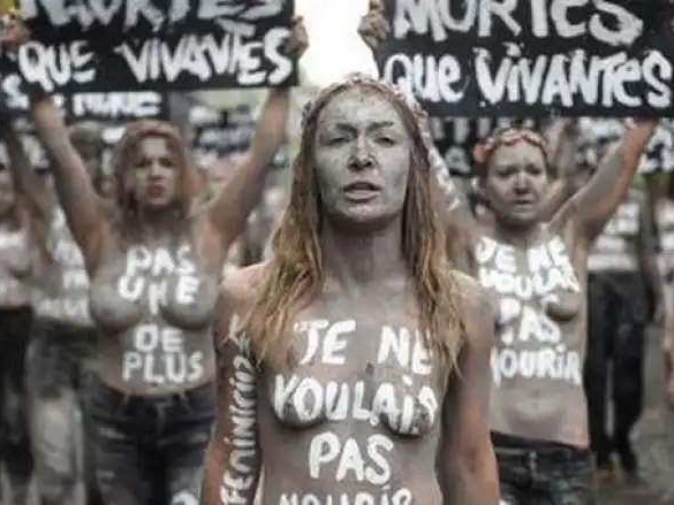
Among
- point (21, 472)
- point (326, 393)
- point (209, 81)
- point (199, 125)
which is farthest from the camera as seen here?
point (199, 125)

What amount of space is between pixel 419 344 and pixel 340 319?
0.56 feet

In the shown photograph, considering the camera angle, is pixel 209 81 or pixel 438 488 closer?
pixel 438 488

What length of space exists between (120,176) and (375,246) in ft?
14.0

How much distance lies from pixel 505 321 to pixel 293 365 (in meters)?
3.29

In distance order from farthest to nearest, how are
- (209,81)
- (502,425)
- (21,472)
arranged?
(21,472) > (209,81) > (502,425)

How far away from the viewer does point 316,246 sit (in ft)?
18.7

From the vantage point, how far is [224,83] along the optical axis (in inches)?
406

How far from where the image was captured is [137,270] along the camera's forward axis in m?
9.58

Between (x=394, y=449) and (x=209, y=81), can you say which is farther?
(x=209, y=81)

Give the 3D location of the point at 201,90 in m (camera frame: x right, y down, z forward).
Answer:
(-0.51, -0.60, 10.42)

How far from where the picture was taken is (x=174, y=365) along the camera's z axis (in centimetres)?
954

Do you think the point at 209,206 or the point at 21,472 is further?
the point at 21,472

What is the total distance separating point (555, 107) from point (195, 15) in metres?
1.45

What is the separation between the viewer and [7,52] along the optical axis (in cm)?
1053

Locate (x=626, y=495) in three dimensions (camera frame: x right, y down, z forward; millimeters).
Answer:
(1472, 1237, 14232)

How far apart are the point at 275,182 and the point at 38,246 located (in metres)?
8.88

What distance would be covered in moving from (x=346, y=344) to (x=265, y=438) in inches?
10.0

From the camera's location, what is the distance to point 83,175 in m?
9.66

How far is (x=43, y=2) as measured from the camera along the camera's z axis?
34.7ft

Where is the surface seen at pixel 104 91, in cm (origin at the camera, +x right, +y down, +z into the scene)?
(-88, -61, 1057)

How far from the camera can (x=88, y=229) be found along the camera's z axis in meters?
9.67

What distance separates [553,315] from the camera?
889 centimetres
